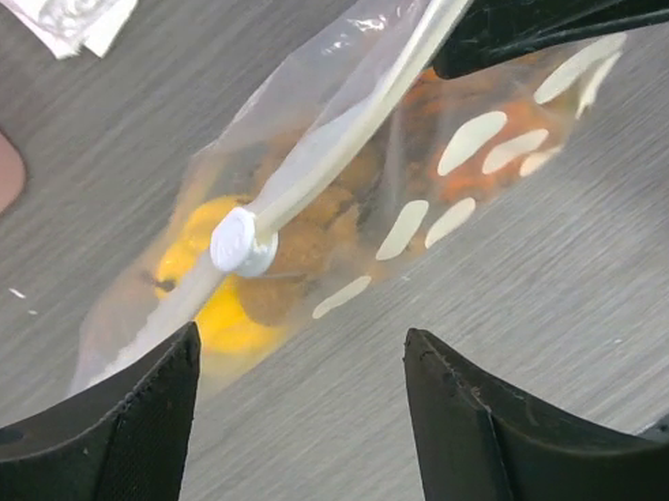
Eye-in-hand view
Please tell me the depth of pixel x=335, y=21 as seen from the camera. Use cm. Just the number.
36.1

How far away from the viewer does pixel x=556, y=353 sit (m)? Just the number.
0.354

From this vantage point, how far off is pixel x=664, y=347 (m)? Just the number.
0.350

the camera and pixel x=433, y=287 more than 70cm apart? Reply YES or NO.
NO

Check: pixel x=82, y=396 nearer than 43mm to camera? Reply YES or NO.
NO

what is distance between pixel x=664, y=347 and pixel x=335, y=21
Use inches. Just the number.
12.0

